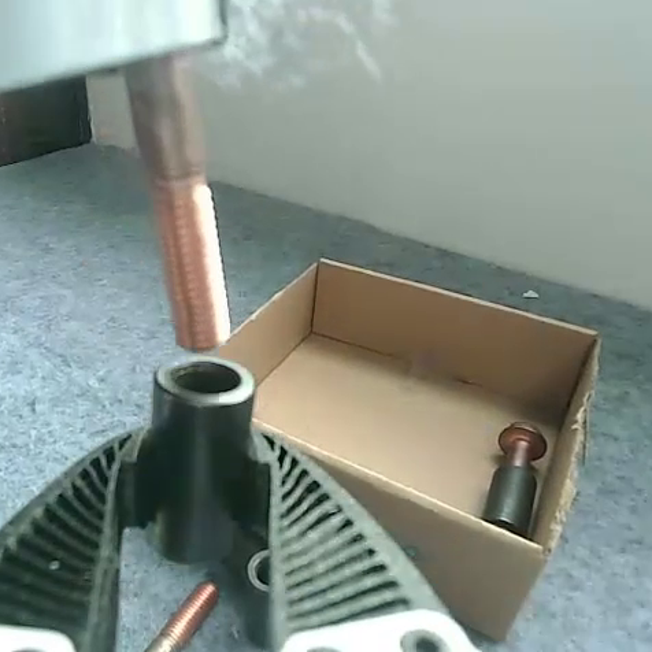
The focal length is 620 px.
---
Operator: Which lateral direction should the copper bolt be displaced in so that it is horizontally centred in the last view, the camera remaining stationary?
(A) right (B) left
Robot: B
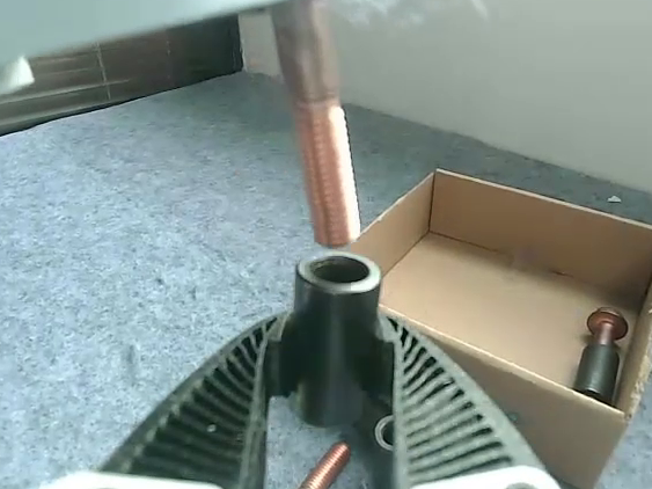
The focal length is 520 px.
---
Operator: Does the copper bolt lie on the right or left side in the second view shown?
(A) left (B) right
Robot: B
